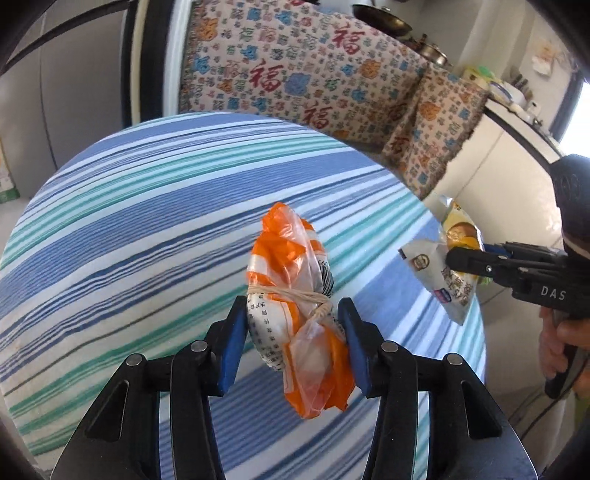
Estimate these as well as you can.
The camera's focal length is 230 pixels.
i need the depth for the point at [135, 359]
Use meters.
0.064 metres
Work out how far the striped tablecloth near [148, 222] is from the camera's viewpoint. Use meters.
0.191 metres
depth check: the point at [163, 123] beyond the orange-and-white plastic bag near [291, 259]? Write 1 for yes and 0 for no.
1
